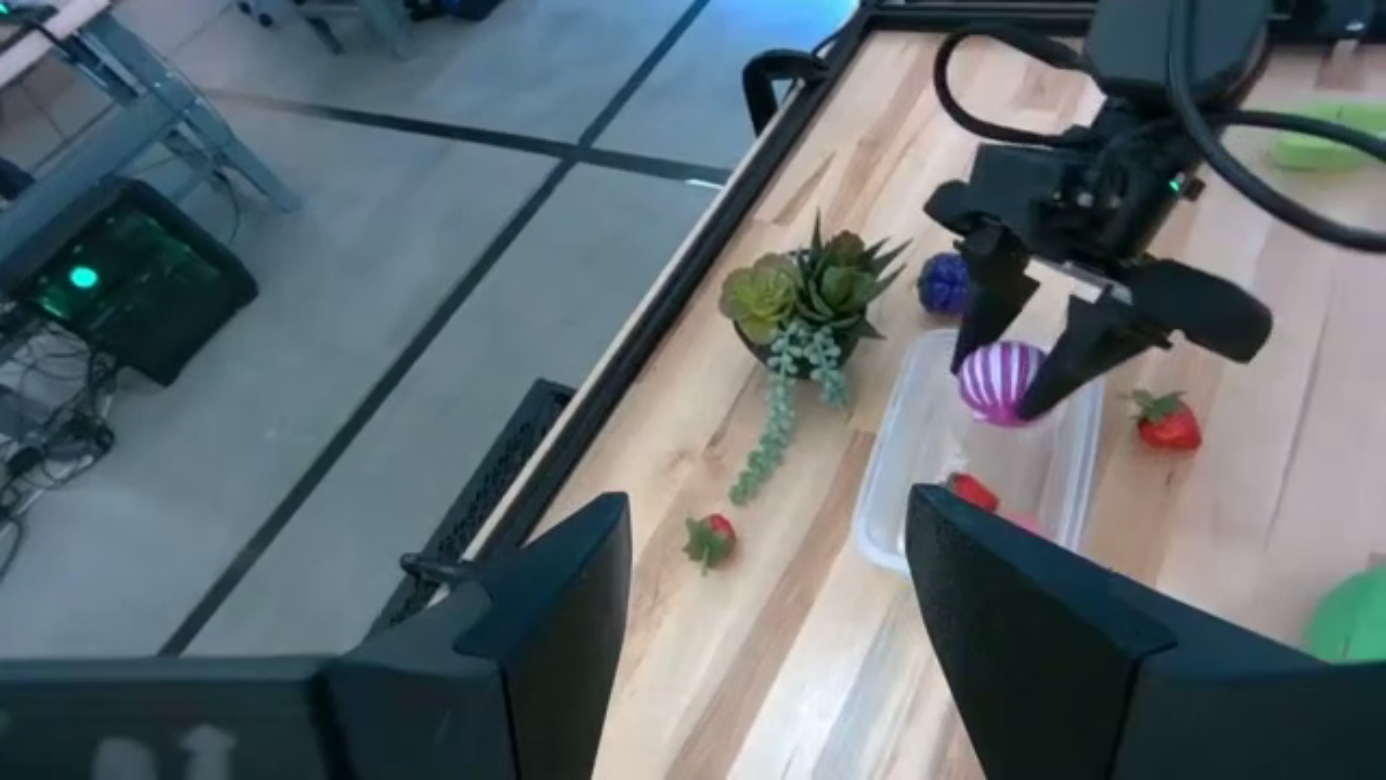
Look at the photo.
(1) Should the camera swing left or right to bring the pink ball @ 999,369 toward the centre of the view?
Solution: Right.
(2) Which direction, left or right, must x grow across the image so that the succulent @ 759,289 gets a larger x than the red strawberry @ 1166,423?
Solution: Left.
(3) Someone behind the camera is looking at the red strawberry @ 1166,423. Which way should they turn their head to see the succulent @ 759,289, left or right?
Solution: Left.
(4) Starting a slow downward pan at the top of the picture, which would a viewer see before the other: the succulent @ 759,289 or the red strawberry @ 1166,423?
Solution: The succulent.
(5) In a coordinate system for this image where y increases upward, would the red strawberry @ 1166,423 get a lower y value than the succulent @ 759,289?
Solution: Yes.
